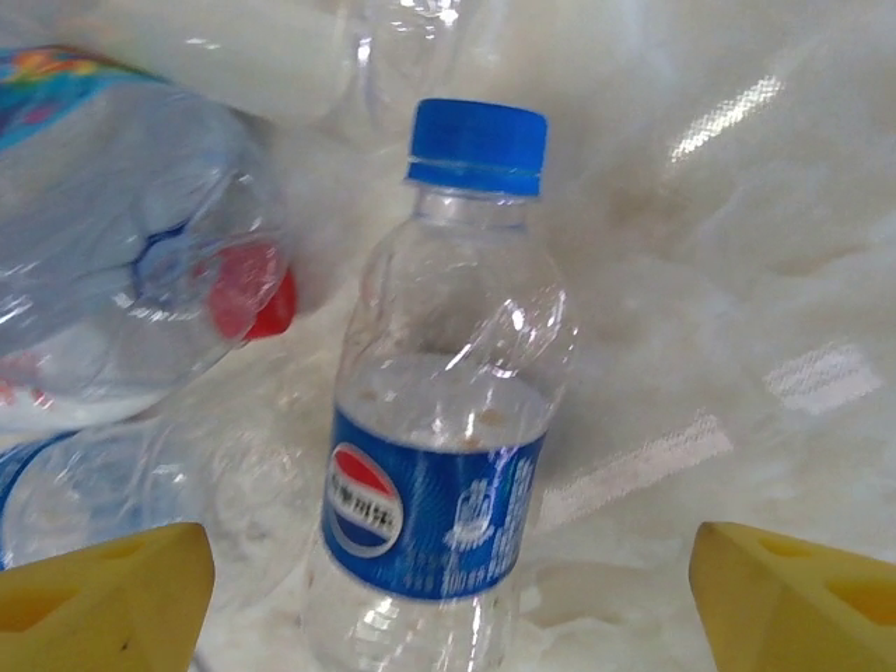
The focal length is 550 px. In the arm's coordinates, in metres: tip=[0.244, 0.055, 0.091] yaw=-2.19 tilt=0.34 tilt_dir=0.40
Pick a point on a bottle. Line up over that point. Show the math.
Bottle: pixel (462, 335)
Going straight down, the gripper lands at: (488, 469)
Gap right in the image ≈ -0.006 m
Gap up in the image ≈ 0.030 m
Image right, in the arm's axes = (cos(yaw), sin(yaw)) = (cos(-2.19), sin(-2.19)) = (-0.580, -0.814)
Image up, in the arm's axes = (-sin(yaw), cos(yaw)) = (0.814, -0.580)
Move = gap right × image right + gap up × image up = -0.006 × (-0.580, -0.814) + 0.030 × (0.814, -0.580) = (0.028, -0.013) m
New position = tip + move = (0.244, 0.055) + (0.028, -0.013) = (0.272, 0.042) m
Distance to move = √(0.028² + (-0.013)²) = 0.031 m
Already lined up (within 0.02 m)? 0.031 ≥ 0.02, so no
